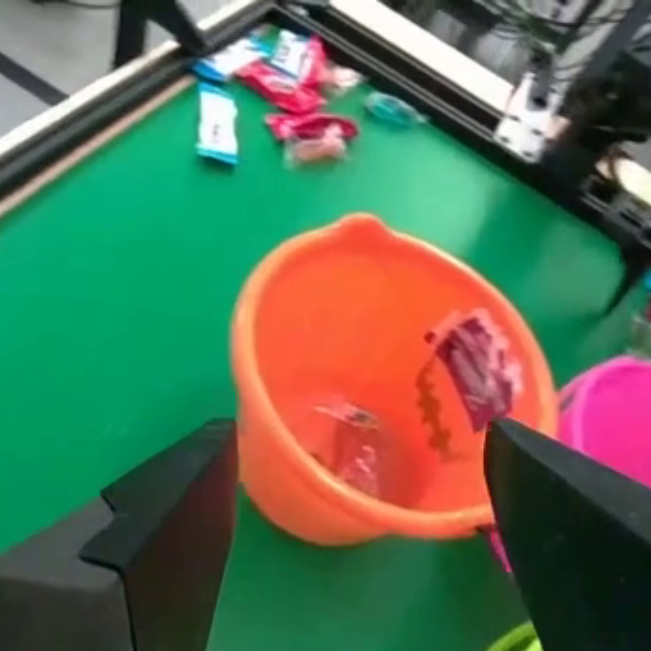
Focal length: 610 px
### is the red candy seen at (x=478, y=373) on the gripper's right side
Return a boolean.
true

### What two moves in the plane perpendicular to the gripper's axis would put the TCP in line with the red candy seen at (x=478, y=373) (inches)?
right 3.3 inches; down 3.1 inches

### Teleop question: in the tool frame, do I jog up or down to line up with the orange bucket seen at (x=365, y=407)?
down

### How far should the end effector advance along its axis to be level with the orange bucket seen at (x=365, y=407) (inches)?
about 10.7 inches

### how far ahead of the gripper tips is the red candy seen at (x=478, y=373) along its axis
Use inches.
about 8.9 inches

